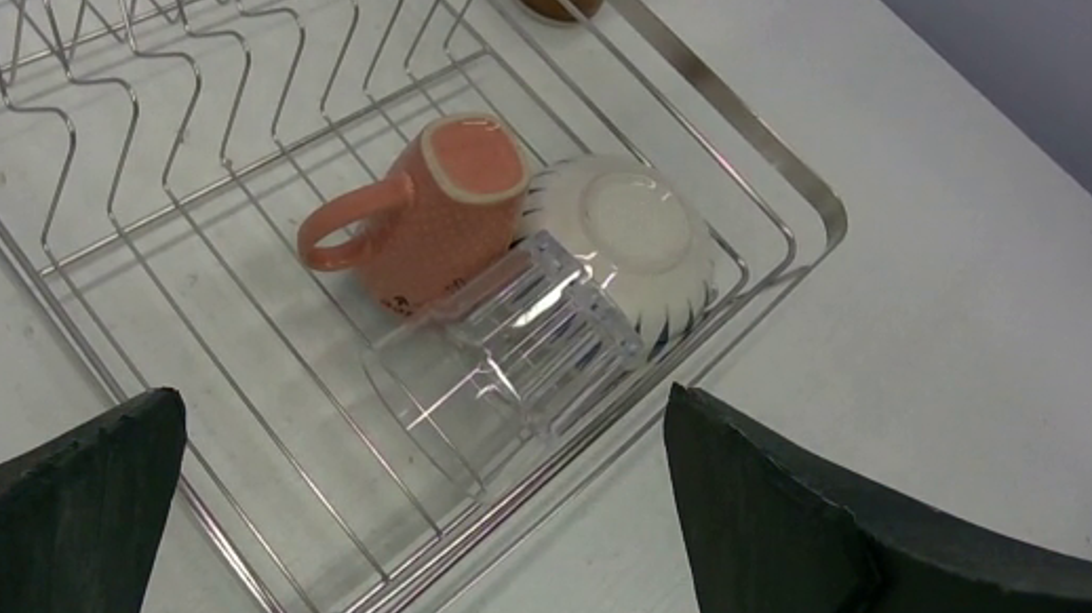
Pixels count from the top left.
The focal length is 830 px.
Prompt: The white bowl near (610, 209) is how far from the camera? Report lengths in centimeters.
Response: Around 38 centimeters

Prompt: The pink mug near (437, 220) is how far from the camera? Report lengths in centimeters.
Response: Around 32 centimeters

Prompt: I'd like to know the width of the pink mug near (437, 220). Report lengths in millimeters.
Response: Around 54 millimeters

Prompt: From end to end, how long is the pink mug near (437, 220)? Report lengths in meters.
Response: Around 0.09 meters

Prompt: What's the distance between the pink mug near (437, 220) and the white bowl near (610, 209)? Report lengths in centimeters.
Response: Around 10 centimeters

